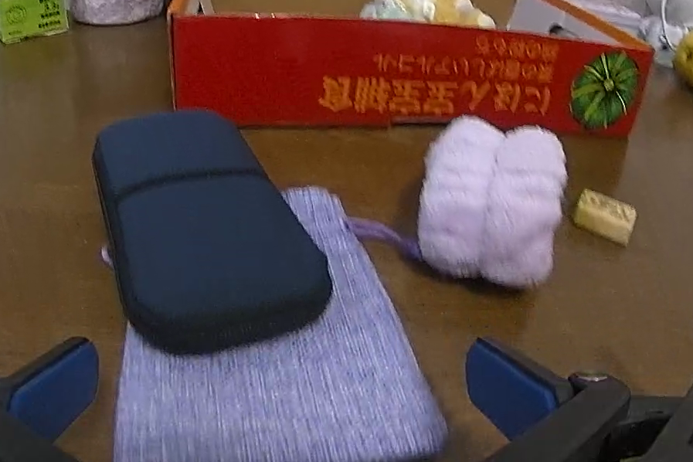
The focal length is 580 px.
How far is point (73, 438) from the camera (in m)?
0.155
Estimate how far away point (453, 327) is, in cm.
20.4
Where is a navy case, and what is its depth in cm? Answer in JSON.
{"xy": [215, 262], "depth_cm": 18.8}
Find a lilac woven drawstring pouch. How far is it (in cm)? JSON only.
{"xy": [334, 394], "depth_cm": 17.1}
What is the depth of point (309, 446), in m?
0.154
